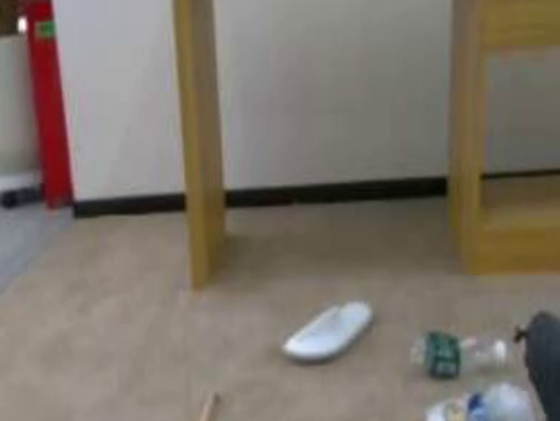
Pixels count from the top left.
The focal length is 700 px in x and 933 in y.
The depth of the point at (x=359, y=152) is 2.29 m.
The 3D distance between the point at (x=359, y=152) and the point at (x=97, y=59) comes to 0.87 m.
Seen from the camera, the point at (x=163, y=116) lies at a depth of 2.32 m.
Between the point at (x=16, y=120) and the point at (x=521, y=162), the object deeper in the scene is the point at (x=16, y=120).
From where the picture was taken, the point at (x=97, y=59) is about 2.31 m away.
